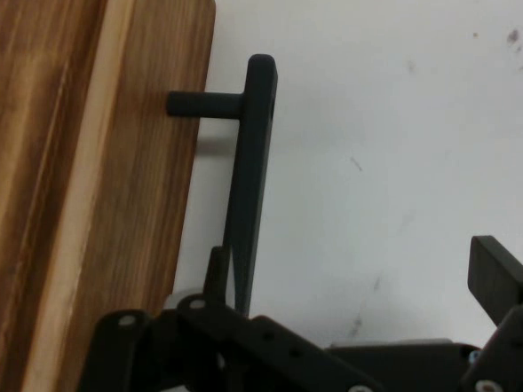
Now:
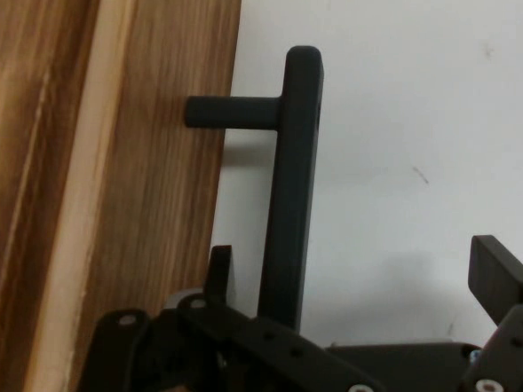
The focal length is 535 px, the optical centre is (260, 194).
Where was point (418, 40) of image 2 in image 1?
[359, 56]
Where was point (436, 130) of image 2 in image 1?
[370, 129]
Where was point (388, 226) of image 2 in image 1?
[329, 205]
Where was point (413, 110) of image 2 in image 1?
[353, 112]
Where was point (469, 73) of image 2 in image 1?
[398, 83]
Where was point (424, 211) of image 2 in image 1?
[359, 193]
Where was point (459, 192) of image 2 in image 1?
[387, 178]
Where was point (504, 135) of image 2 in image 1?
[424, 134]
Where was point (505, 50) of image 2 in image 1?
[427, 66]
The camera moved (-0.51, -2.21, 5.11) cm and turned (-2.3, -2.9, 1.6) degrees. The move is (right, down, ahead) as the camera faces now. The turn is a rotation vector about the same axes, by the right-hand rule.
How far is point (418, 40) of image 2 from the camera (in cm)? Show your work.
In image 1: (359, 56)
Lens distortion: small
With the camera's turn undone = (359, 56) rotated by (2.3, 2.9, -1.6) degrees = (384, 28)
Disparity in x = 384 − 418 = -34 px
Pixels from centre = 384 − 260 = 124 px
Depth = (focal length × move right − pixels from centre × move ahead) ÷ disparity = (535 × (-0.51) − 124 × 5.11) ÷ (-34) = (-272.85 − 633.64) ÷ (-34) = -906.49 ÷ (-34) = 26.7 cm
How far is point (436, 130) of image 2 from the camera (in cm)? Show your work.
In image 1: (370, 129)
Lens distortion: small
With the camera's turn undone = (370, 129) rotated by (2.3, 2.9, -1.6) degrees = (397, 103)
Disparity in x = 397 − 436 = -39 px
Pixels from centre = 397 − 260 = 137 px
Depth = (focal length × move right − pixels from centre × move ahead) ÷ disparity = (535 × (-0.51) − 137 × 5.11) ÷ (-39) = (-272.85 − 700.07) ÷ (-39) = -972.92 ÷ (-39) = 24.9 cm
